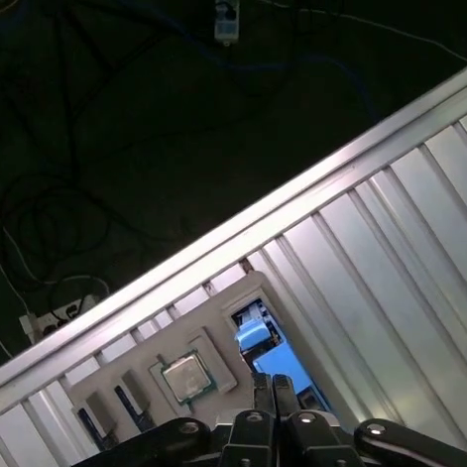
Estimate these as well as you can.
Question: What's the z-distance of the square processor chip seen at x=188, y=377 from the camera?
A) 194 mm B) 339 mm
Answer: B)

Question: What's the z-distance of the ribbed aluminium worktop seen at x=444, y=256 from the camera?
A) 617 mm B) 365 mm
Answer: B)

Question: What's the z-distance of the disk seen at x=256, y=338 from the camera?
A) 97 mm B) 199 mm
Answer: B)

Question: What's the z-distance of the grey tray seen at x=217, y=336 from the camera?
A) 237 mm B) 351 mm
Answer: B)

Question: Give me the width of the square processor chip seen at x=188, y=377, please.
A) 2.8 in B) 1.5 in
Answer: B)

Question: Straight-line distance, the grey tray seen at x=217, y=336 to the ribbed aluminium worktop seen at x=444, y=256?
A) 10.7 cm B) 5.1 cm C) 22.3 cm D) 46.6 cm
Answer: C)

